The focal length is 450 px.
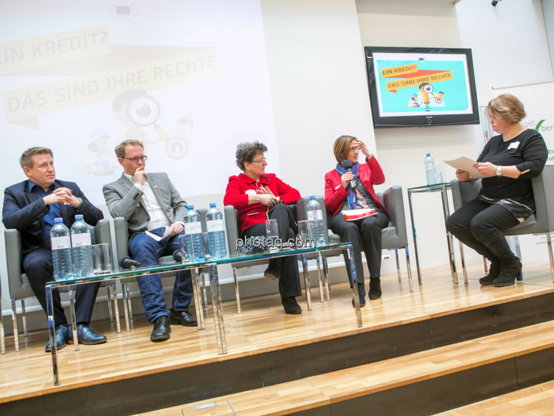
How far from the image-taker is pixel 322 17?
13.1 ft

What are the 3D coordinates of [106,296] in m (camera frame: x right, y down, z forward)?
(-1.25, 0.65, 3.29)

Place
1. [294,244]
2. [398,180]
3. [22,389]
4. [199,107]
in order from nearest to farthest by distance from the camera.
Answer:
1. [22,389]
2. [294,244]
3. [199,107]
4. [398,180]

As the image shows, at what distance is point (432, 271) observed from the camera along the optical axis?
3.92m

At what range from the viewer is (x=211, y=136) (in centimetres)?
360

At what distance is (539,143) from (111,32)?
10.2 feet

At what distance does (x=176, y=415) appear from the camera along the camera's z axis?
1.67m

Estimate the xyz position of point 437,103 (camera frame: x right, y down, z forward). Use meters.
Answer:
(1.57, -1.02, 4.33)

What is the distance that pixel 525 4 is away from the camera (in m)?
5.02

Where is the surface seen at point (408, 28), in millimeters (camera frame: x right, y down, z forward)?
(1311, -1786, 4418)

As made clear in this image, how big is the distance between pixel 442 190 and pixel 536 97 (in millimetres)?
2302

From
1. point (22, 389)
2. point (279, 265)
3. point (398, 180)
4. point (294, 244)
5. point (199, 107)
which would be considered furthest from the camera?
point (398, 180)

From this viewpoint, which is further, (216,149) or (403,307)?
(216,149)

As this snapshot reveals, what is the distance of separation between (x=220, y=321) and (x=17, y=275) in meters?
1.32

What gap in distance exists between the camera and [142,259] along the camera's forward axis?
2.65 meters

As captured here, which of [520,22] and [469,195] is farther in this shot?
[520,22]

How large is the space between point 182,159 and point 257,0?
1.55m

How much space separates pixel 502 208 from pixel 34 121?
3.19 metres

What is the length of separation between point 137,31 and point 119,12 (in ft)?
0.63

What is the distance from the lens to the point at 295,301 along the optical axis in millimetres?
2692

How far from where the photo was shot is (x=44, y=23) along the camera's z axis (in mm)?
3307

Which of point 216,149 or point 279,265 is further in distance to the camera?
point 216,149

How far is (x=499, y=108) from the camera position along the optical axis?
8.94 feet
